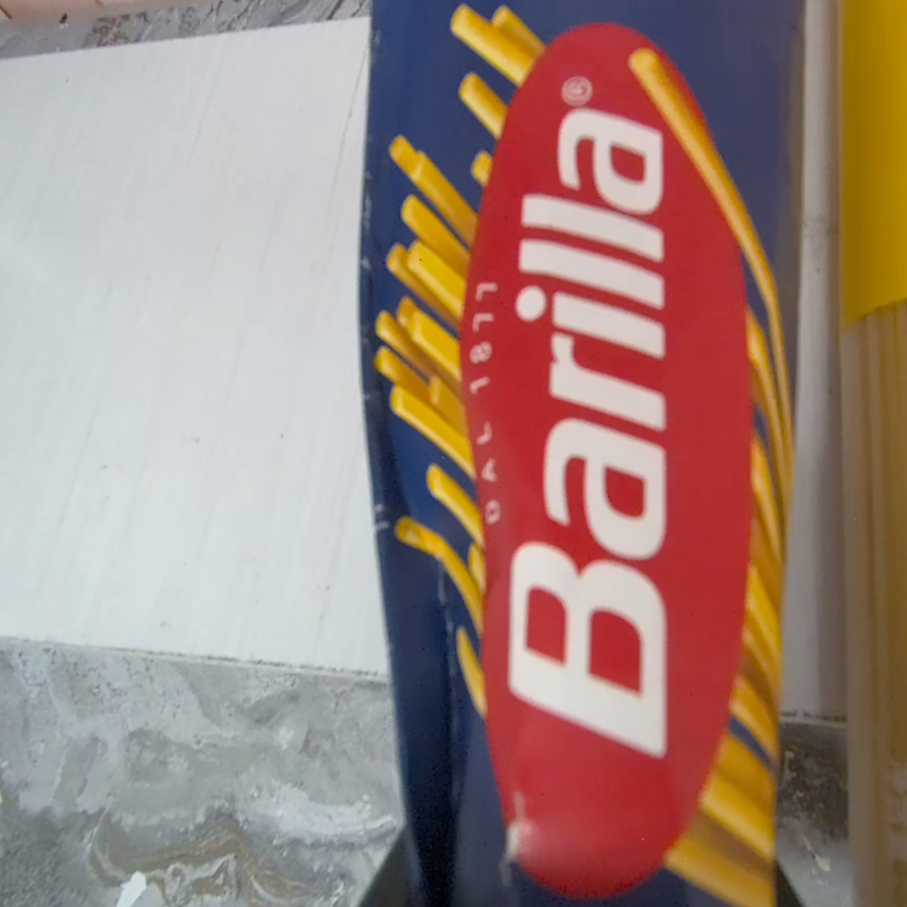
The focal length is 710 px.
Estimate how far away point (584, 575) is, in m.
0.067
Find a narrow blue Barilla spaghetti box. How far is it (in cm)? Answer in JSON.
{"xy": [584, 375], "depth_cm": 7.3}
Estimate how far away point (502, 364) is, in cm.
7.6
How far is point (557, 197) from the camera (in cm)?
8.1
